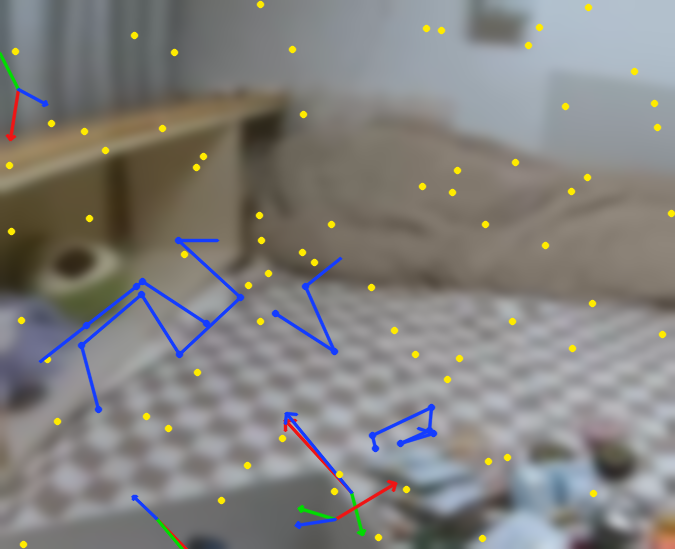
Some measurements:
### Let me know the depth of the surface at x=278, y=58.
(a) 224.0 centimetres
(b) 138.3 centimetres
b

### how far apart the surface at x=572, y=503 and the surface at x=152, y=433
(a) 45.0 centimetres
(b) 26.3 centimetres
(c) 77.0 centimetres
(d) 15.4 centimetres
a

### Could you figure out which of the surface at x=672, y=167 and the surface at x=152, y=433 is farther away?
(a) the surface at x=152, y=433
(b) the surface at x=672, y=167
b

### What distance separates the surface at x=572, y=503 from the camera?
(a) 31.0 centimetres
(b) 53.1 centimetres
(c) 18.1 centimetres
b

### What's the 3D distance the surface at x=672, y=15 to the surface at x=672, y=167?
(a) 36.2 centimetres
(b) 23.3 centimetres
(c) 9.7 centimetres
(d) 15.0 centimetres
a

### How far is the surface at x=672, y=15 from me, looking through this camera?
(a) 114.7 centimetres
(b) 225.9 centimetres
a

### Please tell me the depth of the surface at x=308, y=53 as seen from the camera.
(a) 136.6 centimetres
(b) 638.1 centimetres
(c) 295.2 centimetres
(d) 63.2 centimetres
a

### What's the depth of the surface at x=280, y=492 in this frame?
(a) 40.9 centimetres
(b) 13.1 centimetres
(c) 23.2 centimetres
a

